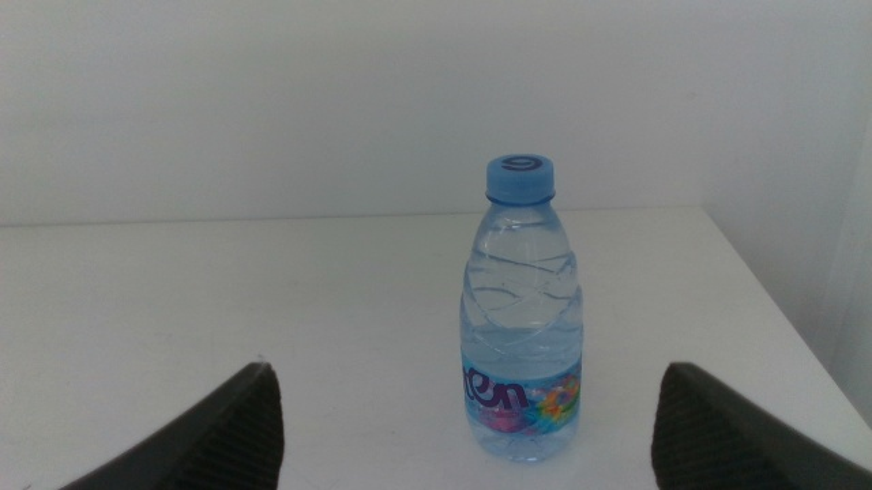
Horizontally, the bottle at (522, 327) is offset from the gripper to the right.
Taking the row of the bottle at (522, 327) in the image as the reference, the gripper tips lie below it.
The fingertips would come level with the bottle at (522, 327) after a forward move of 6.6 in.
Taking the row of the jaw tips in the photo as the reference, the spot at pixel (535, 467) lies below it.
